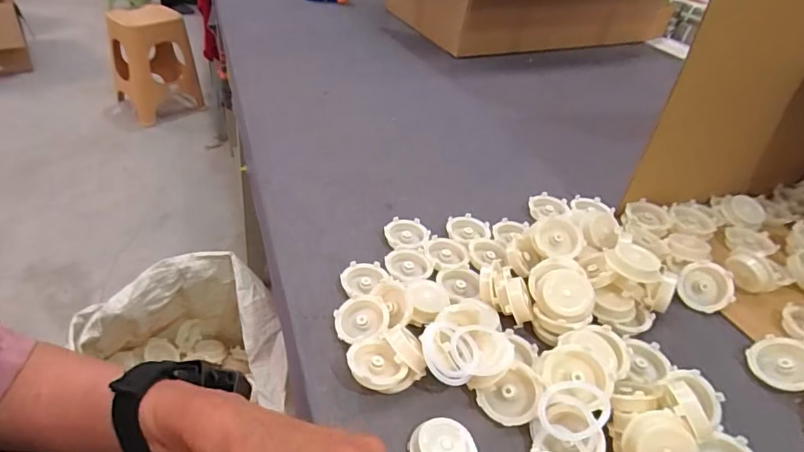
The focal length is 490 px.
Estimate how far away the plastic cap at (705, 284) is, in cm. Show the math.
Opposite edges: (675, 287), (735, 287)
True span ≈ 7.2 cm
Apparent span = 735 - 675 = 60 px
Distance from the camera = focal length * true span / apparent span = 490 * 7.2 / 60 = 58.8 cm
